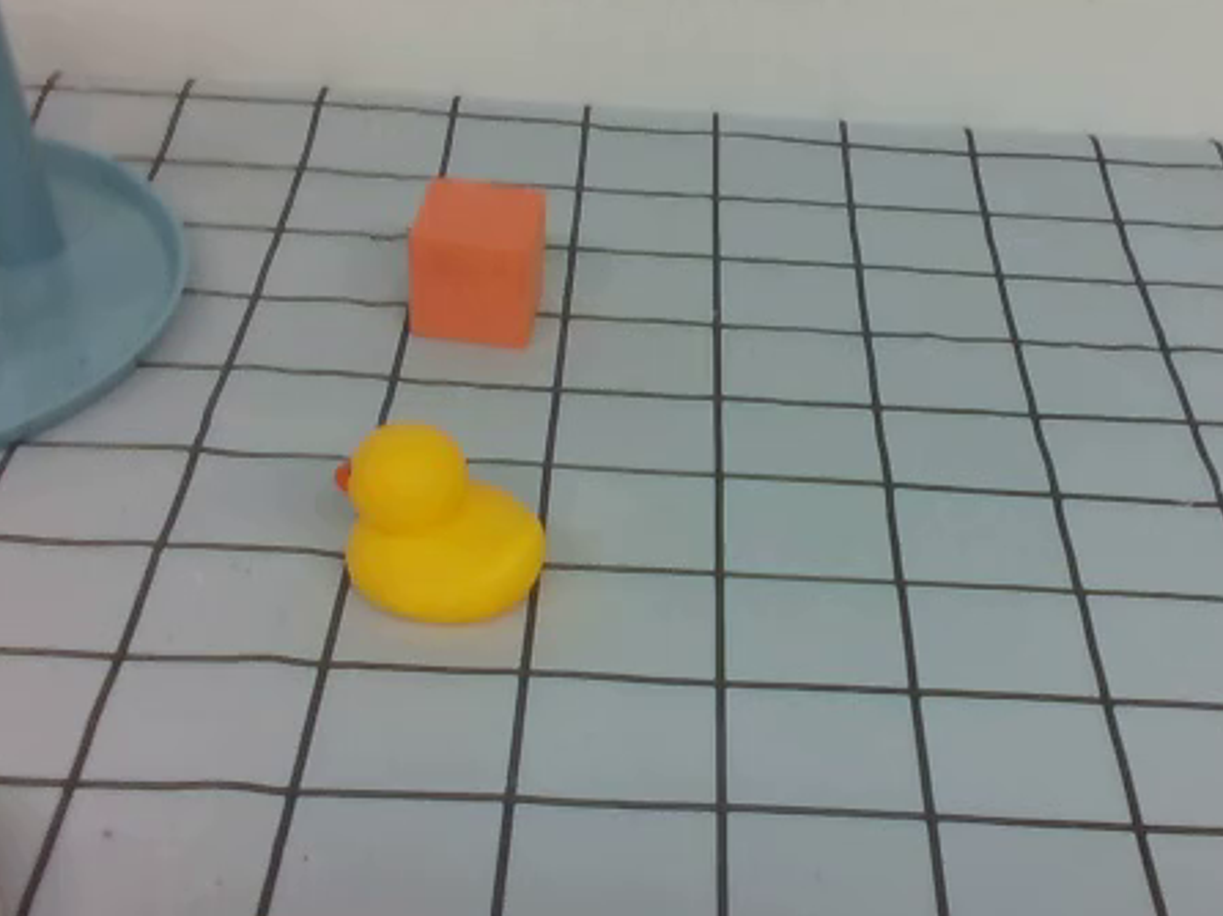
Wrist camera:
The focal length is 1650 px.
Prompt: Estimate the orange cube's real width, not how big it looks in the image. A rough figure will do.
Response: 38 millimeters

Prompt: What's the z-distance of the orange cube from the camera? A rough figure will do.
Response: 487 millimeters

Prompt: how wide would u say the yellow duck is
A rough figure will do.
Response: 52 millimeters

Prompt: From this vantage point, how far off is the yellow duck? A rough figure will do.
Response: 404 millimeters

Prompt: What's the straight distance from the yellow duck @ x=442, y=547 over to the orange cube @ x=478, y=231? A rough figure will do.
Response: 124 millimeters

